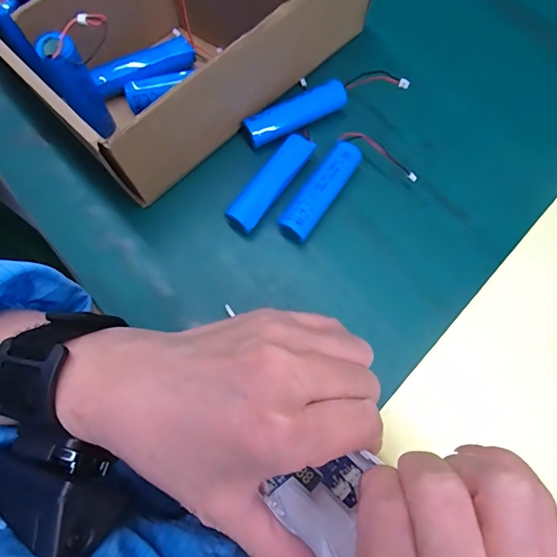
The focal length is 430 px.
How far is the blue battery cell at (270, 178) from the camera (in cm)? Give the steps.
Endpoints: (305, 138), (233, 228)
True span ≈ 7.0 cm
Apparent span = √((305 − 233)² + (228 − 138)²) = 115 px
Distance from the camera = focal length × true span / apparent span = 430 × 7.0 / 115 = 26.2 cm
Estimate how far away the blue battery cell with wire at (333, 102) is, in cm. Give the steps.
Endpoints: (247, 141), (404, 78)
True span ≈ 10.8 cm
Apparent span = √((404 − 247)² + (141 − 78)²) = 169 px
Distance from the camera = focal length × true span / apparent span = 430 × 10.8 / 169 = 27.5 cm
